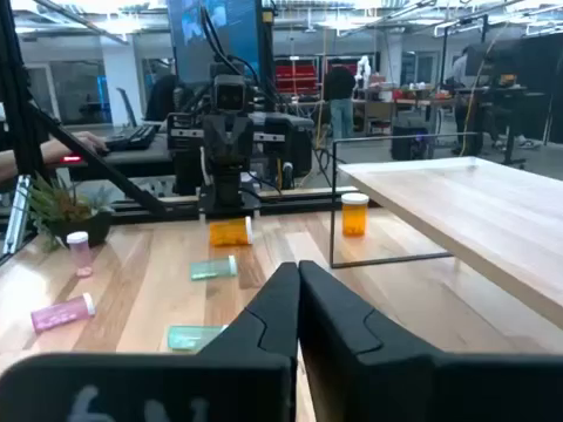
What distance is the pink bottle at column 75, row 310 from the robot's fingertips? 0.403 metres in a straight line.
